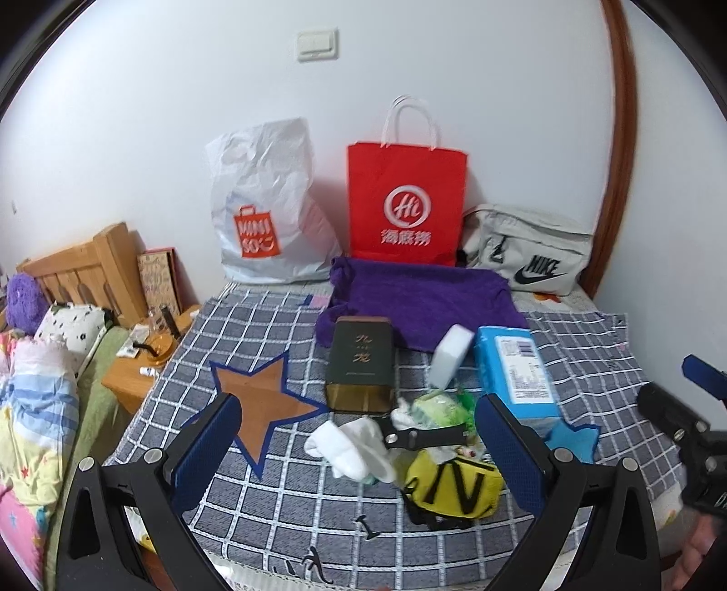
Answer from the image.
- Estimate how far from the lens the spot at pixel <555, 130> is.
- around 44.1 centimetres
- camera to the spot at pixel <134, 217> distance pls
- around 63.4 centimetres
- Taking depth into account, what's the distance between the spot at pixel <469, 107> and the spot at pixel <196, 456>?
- around 69.6 centimetres
